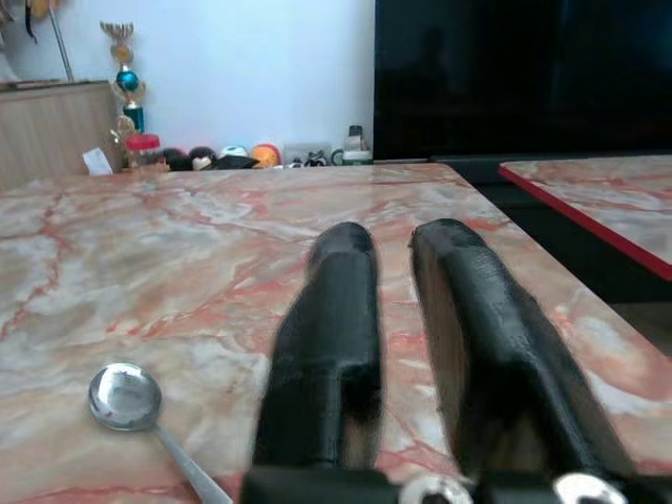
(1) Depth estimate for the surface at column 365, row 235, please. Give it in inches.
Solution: 3.7
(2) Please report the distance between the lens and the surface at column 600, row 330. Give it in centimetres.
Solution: 34.8
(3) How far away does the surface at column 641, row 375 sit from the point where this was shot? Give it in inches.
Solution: 11.8
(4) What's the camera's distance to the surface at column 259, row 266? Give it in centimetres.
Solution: 48.1
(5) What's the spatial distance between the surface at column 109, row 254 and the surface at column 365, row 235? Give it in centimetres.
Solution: 51.0
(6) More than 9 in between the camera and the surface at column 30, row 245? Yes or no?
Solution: yes
